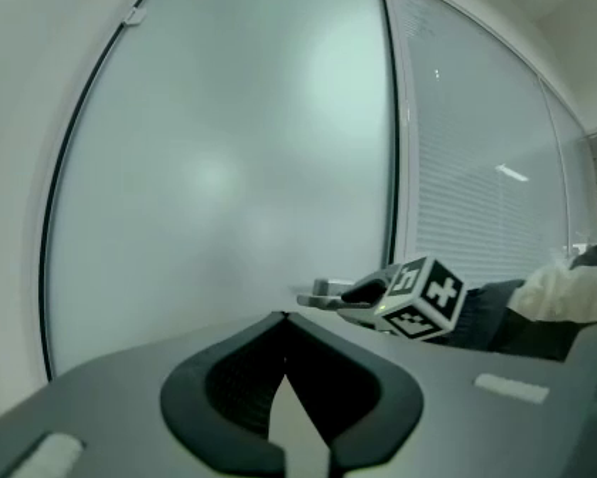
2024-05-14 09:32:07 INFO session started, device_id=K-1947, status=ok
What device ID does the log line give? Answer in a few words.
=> K-1947
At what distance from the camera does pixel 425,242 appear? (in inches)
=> 20.0 in.
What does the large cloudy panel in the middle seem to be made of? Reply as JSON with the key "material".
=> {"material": "frosted glass"}
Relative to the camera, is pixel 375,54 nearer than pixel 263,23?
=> No.
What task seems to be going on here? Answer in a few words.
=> Opening or closing a door
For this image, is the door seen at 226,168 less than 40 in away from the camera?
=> Yes.
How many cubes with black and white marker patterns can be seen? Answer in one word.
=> One
